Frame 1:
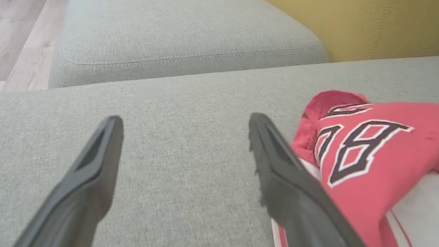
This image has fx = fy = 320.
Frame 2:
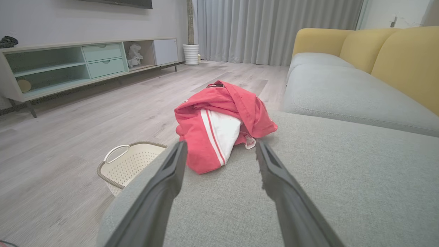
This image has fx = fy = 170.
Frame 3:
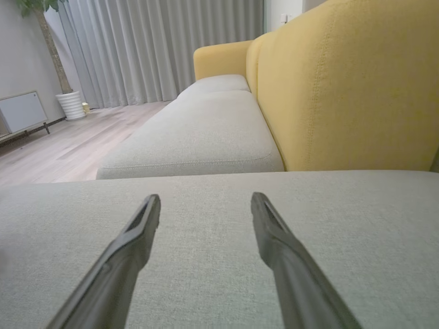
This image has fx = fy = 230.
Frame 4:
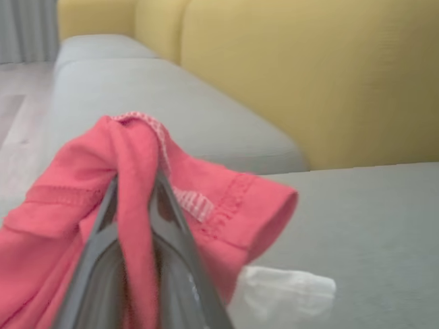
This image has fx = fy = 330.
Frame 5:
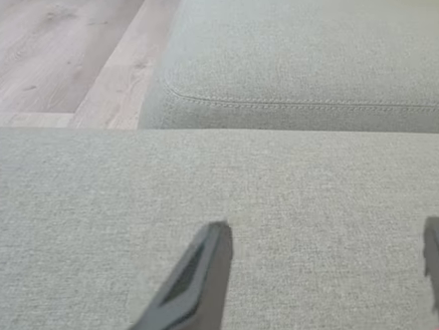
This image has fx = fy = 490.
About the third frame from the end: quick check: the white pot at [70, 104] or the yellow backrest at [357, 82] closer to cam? The yellow backrest.
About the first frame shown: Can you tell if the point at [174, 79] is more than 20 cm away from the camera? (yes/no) Yes.
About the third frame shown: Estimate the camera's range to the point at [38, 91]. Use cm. 284.2 cm.
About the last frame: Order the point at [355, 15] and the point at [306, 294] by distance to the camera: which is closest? The point at [306, 294].
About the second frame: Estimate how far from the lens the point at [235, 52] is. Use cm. 384.5 cm.
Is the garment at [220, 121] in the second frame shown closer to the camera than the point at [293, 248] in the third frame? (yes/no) No.
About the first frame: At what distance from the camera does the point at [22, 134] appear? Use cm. 29.4 cm.
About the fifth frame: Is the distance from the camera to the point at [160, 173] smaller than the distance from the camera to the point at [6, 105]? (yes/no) Yes.
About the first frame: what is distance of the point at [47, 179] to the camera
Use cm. 24.7 cm.
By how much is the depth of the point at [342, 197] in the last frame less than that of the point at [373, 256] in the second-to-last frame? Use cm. 6.9 cm.
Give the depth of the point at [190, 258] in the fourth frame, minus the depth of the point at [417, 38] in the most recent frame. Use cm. -58.9 cm.
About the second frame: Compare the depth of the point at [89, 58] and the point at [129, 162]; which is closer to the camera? The point at [129, 162].
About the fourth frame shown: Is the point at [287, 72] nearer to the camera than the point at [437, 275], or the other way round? The point at [437, 275].
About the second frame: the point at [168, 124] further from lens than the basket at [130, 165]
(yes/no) Yes.
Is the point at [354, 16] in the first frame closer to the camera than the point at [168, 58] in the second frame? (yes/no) Yes.
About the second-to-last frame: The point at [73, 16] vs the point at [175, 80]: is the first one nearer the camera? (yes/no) No.
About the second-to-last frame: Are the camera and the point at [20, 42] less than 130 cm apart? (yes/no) No.
